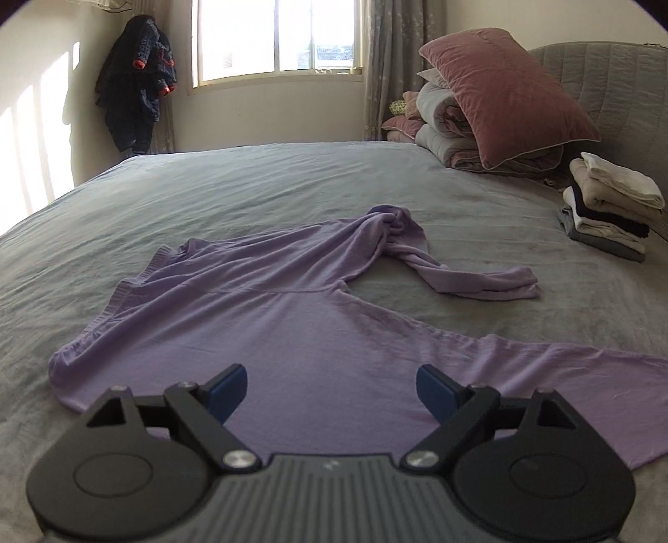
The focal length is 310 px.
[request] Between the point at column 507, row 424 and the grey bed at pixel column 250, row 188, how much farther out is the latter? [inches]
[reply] 22.3
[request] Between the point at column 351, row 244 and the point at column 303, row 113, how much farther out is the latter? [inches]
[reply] 70.2
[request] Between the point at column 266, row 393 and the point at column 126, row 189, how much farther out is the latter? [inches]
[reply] 22.6
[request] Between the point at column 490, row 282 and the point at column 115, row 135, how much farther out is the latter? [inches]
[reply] 51.3
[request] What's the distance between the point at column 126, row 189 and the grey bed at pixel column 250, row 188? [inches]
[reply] 18.7
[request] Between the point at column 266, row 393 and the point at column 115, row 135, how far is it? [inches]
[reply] 92.5
